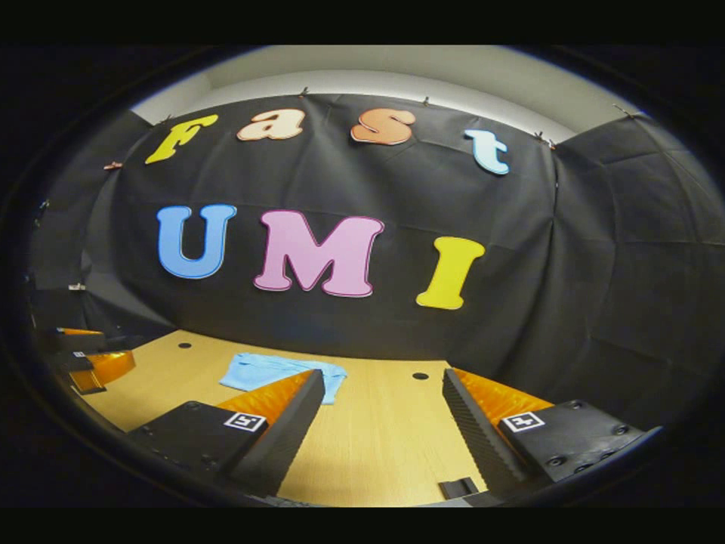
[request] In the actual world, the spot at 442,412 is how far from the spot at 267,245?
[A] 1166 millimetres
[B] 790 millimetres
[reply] B
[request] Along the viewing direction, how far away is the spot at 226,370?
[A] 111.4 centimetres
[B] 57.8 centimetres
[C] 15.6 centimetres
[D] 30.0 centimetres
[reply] B
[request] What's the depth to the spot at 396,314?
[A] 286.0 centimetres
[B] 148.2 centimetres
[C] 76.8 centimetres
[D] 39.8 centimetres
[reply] C
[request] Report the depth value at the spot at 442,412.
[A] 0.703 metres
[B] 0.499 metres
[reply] B
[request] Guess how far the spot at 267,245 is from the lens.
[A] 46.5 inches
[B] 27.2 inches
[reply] B
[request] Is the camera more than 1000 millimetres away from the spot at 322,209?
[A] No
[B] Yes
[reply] A
